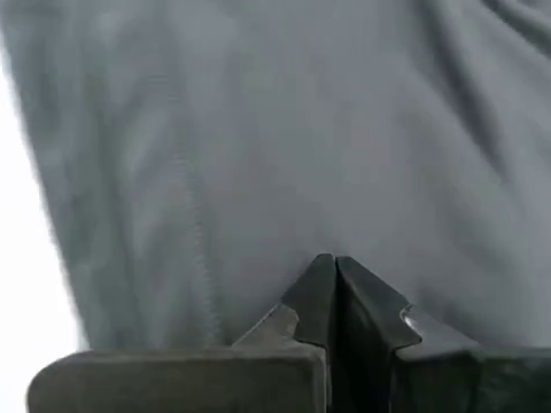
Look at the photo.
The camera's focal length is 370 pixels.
Looking through the camera, pixel (447, 38) is about 0.15 meters away.
Looking through the camera, pixel (542, 251) is about 0.13 meters away.
From where the picture was taken, pixel (133, 318) is about 0.11 meters away.
